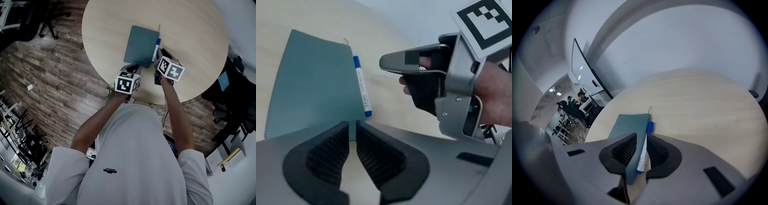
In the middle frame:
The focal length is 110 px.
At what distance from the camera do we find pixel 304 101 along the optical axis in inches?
5.98

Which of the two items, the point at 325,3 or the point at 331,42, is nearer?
the point at 331,42

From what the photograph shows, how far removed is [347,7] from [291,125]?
0.60 metres

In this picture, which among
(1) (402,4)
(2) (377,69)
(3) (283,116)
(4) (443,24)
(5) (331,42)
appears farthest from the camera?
(4) (443,24)

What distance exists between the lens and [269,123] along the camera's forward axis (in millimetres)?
111

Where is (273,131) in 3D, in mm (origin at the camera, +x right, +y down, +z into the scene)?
(-141, 52, 113)

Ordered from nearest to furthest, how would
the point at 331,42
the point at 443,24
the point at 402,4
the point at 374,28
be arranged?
the point at 331,42, the point at 374,28, the point at 402,4, the point at 443,24

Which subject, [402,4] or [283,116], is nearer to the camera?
[283,116]

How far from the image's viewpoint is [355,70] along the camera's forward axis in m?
0.25

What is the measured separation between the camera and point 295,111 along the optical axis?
0.458ft

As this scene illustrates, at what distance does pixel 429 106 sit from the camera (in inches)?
7.57

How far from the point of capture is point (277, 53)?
0.15 m

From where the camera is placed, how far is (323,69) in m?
0.19

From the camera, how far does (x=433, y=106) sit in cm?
18.7

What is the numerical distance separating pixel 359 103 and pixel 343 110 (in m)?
0.04

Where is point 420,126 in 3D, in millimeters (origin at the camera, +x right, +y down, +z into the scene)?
(101, 68, 330)

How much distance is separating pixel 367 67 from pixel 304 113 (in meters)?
0.20

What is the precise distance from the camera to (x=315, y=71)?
180mm

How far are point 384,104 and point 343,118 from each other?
112mm

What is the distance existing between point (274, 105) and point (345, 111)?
0.377 feet

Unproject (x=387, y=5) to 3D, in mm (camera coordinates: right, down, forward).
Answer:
(62, -674, 636)

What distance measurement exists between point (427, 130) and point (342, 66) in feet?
0.94

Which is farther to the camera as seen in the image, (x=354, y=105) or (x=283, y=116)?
(x=354, y=105)
